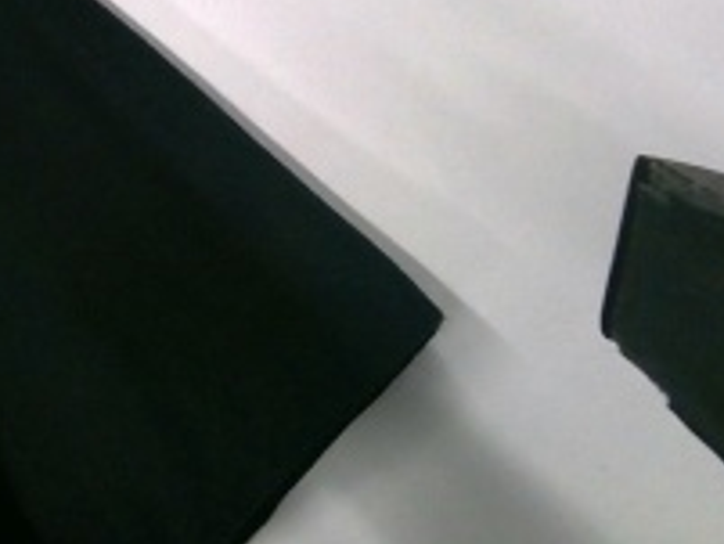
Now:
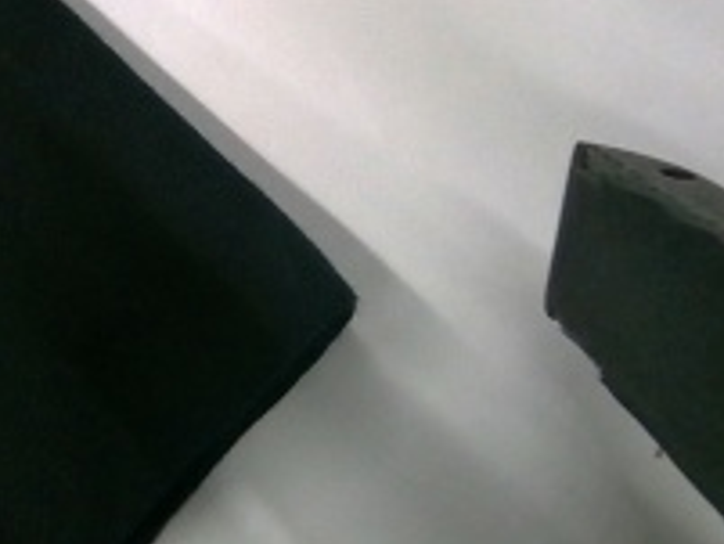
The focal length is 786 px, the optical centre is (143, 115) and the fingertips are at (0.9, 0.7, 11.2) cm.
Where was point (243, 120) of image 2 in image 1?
[334, 177]
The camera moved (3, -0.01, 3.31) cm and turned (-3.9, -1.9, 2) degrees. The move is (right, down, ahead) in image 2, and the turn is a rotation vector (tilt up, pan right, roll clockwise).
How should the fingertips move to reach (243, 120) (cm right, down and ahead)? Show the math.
In image 1: (334, 177)
Lens distortion: small
With the camera's turn undone = (334, 177) rotated by (3.9, 1.9, -2) degrees = (362, 116)
Parallax in x = 362 - 243 = 119 px
Pixels from centre = 362 - 143 = 219 px
Depth = (focal length · move right - pixels from centre · move ahead) / parallax = (786 · 3 - 219 · 3.31) / 119 = (2358 - 724.89) / 119 = 1633.11 / 119 = 13.7 cm
Right of the camera = (x - centre x) · depth / focal length = (243 - 143) · 13.7 / 786 = 1.7 cm
Down from the camera = (y - centre y) · depth / focal length = (120 - 115) · 13.7 / 786 = 0.1 cm
From the fingertips = (right, down, depth) - fingertips = (1.7, 0.1, 13.7) - (0.9, 0.7, 11.2) = (0.8, -0.6, 2.5) cm
Would closing now pinch that exact spot? no
